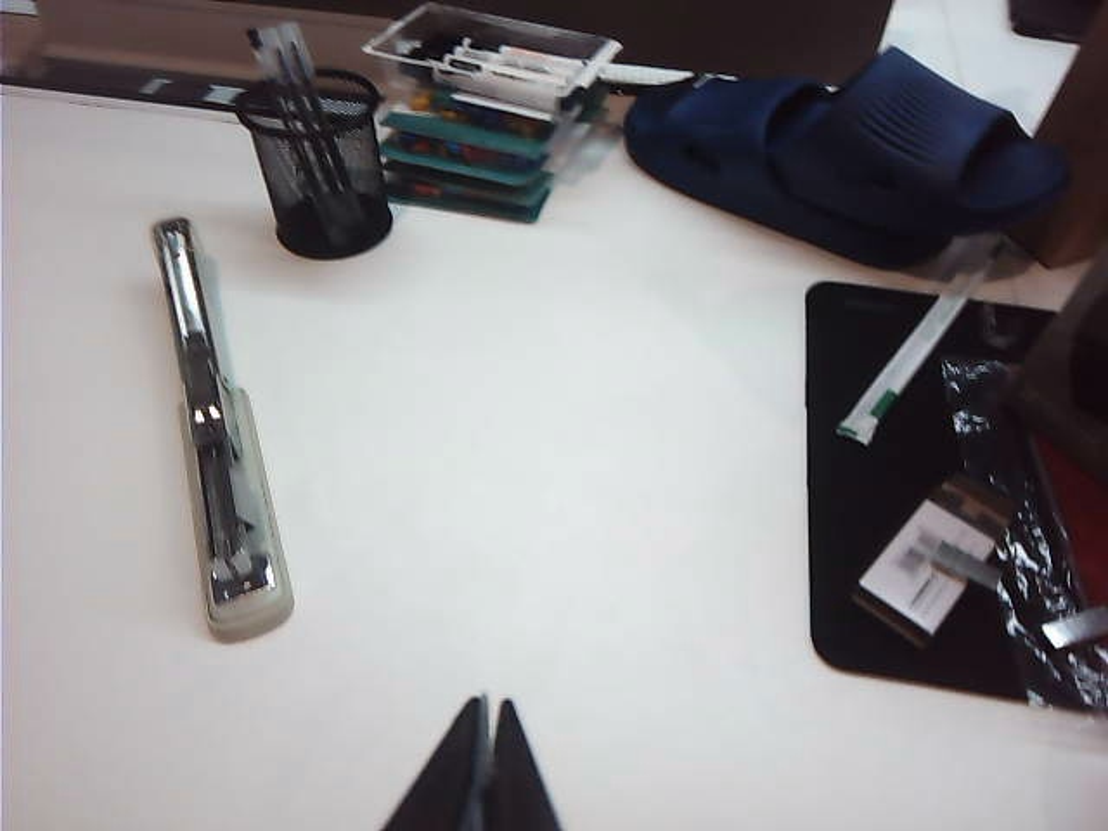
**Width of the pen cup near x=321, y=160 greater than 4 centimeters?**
yes

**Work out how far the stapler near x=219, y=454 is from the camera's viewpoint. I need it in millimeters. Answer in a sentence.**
Along the camera's viewing axis, the stapler near x=219, y=454 is 402 millimeters out.

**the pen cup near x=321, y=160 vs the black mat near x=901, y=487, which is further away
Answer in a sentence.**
Between the black mat near x=901, y=487 and the pen cup near x=321, y=160, the one that lies farther from the camera is the pen cup.

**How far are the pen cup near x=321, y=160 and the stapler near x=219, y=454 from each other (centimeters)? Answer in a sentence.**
Measured in 3D, the distance from the pen cup near x=321, y=160 to the stapler near x=219, y=454 is 21.3 centimeters.

